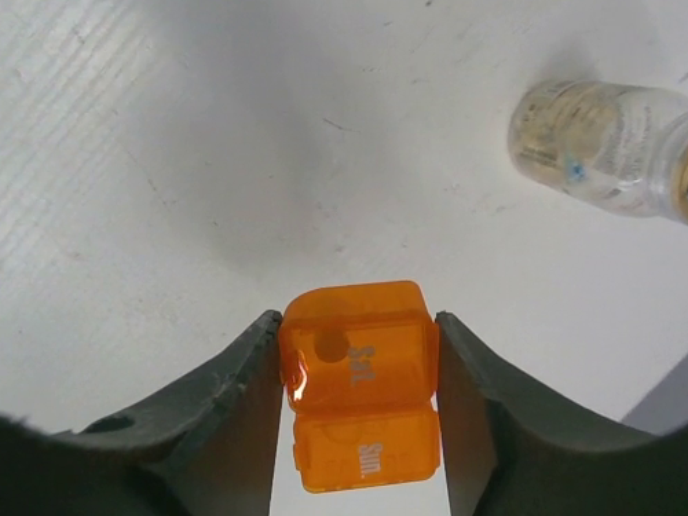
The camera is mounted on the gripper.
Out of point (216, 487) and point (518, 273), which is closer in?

point (216, 487)

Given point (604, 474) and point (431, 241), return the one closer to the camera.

point (604, 474)

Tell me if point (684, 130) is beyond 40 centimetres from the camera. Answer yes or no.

no

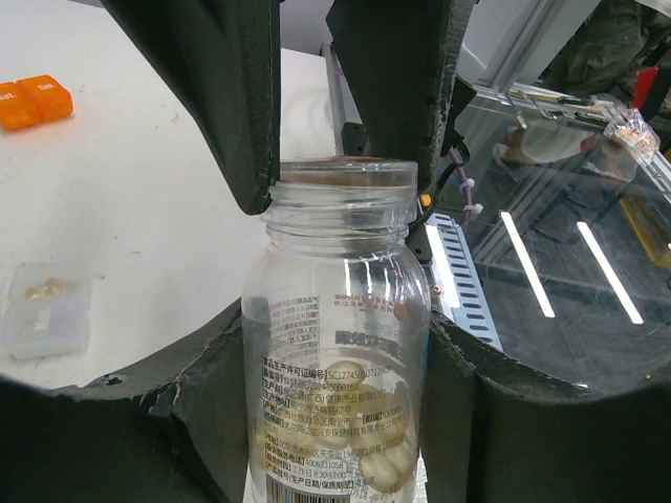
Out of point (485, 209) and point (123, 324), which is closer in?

point (123, 324)

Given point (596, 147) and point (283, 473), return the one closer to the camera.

point (283, 473)

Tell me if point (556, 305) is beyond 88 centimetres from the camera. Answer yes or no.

no

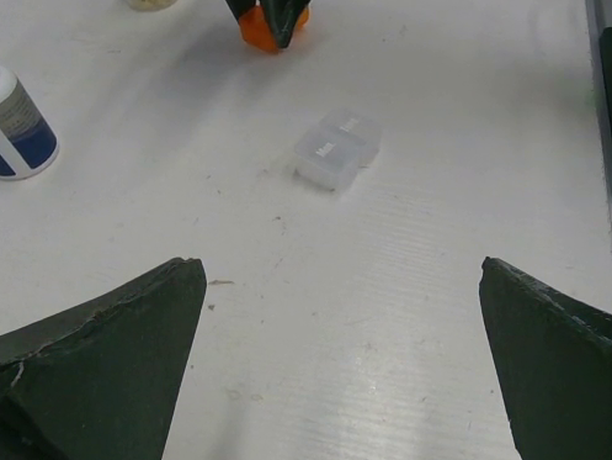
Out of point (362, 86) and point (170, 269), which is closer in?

point (170, 269)

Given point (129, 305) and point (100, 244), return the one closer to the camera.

point (129, 305)

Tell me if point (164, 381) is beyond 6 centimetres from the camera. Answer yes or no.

yes

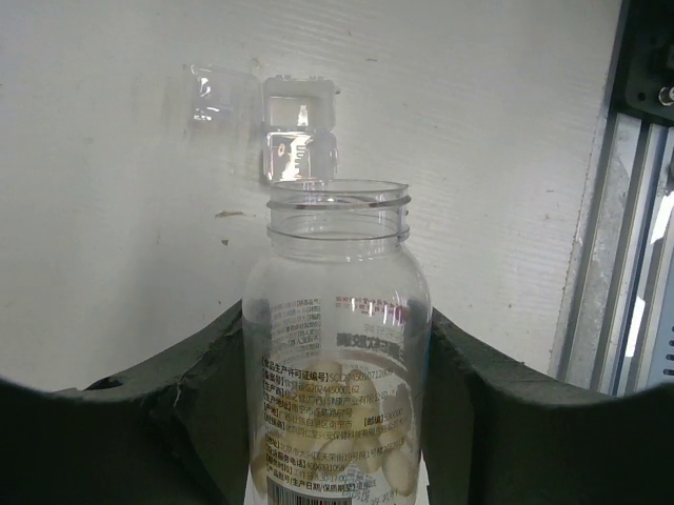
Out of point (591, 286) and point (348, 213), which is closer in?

point (348, 213)

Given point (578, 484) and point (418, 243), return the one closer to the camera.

point (578, 484)

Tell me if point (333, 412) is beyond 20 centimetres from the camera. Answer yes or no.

no

